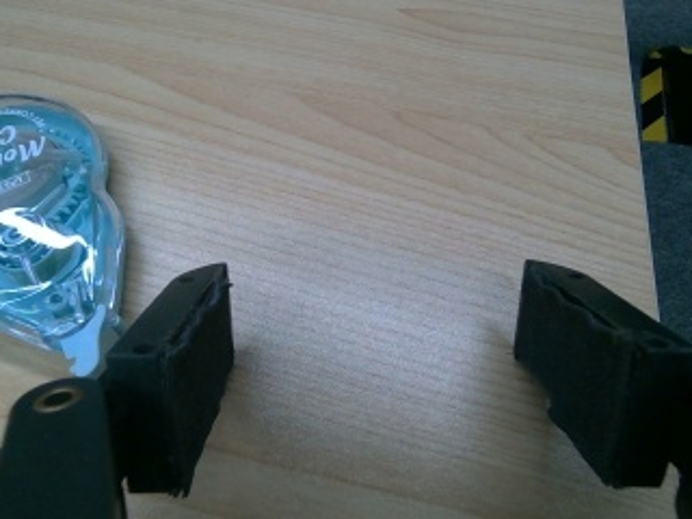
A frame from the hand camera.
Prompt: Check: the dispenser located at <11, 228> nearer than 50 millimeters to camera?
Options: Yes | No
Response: No

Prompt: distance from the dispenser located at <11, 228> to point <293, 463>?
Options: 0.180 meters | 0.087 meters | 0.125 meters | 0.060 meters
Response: 0.087 meters

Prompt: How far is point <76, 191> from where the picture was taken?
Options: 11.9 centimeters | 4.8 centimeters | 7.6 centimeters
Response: 11.9 centimeters

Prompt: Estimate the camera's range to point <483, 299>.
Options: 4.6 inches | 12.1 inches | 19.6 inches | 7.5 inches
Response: 4.6 inches

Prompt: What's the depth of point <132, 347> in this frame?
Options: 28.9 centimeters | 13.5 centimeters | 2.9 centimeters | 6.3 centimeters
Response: 6.3 centimeters

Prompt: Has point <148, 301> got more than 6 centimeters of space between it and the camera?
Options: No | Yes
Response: Yes

